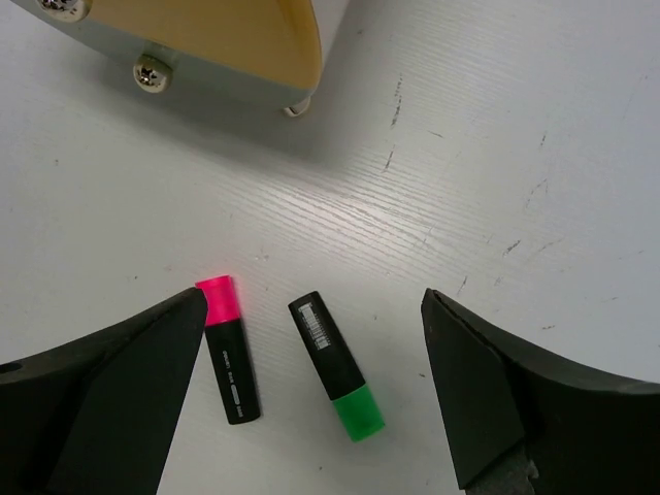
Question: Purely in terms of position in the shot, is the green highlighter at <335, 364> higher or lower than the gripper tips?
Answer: The green highlighter at <335, 364> is lower in the shot.

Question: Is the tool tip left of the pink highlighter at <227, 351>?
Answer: No.

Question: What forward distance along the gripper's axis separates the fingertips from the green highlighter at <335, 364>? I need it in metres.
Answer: Along the tool axis, the green highlighter at <335, 364> sits beyond the tool tip by 0.033 metres.

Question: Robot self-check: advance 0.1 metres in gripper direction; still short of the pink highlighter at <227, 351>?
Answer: No.

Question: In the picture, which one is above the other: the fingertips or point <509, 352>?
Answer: In the picture, the fingertips are above point <509, 352>.

